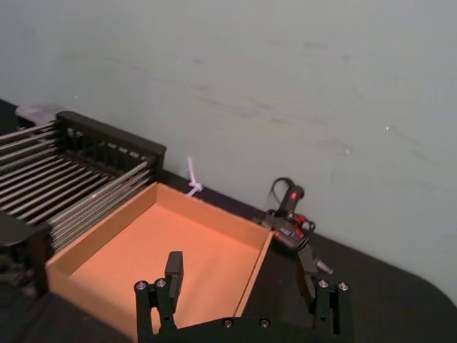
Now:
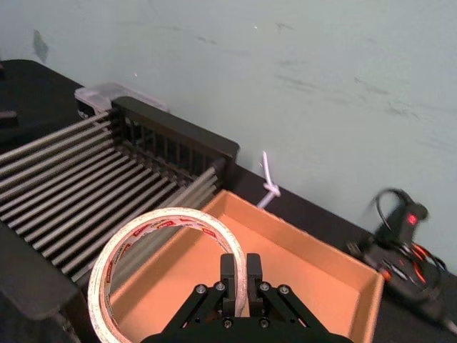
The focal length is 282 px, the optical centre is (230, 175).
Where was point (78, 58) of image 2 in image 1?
[17, 82]
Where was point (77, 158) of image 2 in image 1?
[21, 161]
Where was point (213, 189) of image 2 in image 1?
[145, 181]
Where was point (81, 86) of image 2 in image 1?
[18, 107]
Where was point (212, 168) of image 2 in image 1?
[144, 162]
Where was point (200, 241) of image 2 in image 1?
[135, 221]
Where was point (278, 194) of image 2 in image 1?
[200, 189]
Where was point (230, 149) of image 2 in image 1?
[159, 149]
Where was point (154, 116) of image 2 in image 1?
[95, 126]
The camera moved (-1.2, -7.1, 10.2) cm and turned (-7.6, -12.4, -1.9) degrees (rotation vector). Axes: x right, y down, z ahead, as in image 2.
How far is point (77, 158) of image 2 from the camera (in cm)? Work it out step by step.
In image 1: (21, 161)
Lens distortion: small
Without the rotation = (21, 161) rotated by (7.6, 12.4, 1.9) degrees = (102, 122)
Parallax in y = 122 - 158 = -36 px
Pixels from centre = 122 - 175 = -53 px
Depth = (focal length * move down - pixels from centre * move ahead) / parallax = (282 * (-7.1) - (-53) * 10.2) / (-36) = (-2002.2 - (-540.6)) / (-36) = -1461.6 / (-36) = 40.6 cm
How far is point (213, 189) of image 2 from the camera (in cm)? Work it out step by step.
In image 1: (145, 181)
Lens distortion: small
Without the rotation = (145, 181) rotated by (7.6, 12.4, 1.9) degrees = (209, 142)
Parallax in y = 142 - 189 = -47 px
Pixels from centre = 142 - 175 = -33 px
Depth = (focal length * move down - pixels from centre * move ahead) / parallax = (282 * (-7.1) - (-33) * 10.2) / (-47) = (-2002.2 - (-336.6)) / (-47) = -1665.6 / (-47) = 35.4 cm
